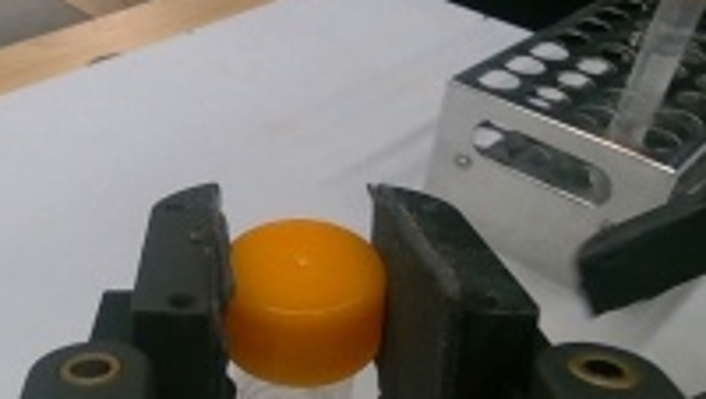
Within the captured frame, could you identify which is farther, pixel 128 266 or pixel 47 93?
pixel 47 93

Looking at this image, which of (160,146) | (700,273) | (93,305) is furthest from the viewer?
(160,146)

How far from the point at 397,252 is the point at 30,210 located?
12.14 inches

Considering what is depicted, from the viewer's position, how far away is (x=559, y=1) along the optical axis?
1195 millimetres

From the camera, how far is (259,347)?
0.096 m

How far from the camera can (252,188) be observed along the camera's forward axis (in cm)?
40.0

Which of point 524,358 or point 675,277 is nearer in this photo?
point 524,358

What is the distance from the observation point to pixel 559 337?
33.9cm

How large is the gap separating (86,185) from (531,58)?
229 millimetres

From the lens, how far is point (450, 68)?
21.34 inches

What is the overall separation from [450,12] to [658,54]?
28.9 centimetres

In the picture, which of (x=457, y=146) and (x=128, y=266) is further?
(x=457, y=146)

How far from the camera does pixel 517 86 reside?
0.364m

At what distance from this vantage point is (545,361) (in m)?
0.077

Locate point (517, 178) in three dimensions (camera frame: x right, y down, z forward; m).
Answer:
(0.071, -0.009, 0.360)

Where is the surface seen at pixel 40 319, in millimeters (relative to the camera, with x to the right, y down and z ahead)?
(-130, 50, 302)

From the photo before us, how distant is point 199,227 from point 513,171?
11.02 inches

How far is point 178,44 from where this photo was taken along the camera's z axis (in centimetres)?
53.3

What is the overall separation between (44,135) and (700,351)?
0.340 m

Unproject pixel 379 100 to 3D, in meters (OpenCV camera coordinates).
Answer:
(0.014, -0.062, 0.497)

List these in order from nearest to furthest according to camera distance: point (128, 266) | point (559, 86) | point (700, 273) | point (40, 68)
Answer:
point (700, 273) → point (128, 266) → point (559, 86) → point (40, 68)

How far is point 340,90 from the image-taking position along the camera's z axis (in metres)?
0.500

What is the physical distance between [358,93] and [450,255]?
0.416m
